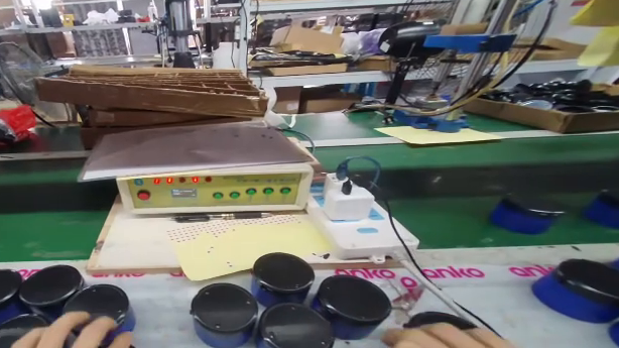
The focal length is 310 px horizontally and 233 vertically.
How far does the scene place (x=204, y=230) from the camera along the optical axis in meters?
0.407

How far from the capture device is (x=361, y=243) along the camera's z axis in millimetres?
393

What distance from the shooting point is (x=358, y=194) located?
16.30 inches

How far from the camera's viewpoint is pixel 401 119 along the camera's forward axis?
104.2 cm

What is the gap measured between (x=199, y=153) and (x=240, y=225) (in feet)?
0.480

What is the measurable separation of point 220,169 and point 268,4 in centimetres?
172.6

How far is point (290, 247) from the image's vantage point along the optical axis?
0.403 meters

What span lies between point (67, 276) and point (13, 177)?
2.308 feet

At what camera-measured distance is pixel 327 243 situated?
1.386 ft

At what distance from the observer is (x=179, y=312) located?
295 millimetres

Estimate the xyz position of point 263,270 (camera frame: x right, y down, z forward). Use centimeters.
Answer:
(-4.5, 12.8, 31.8)

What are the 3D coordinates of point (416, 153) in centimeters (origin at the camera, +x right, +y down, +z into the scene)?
(22.1, -5.8, 85.7)

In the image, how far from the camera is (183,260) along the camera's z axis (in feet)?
1.123

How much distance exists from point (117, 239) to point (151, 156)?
0.162 m

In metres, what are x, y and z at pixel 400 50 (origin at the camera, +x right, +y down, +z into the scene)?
(0.290, -0.572, 1.337)

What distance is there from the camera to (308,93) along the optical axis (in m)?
2.737
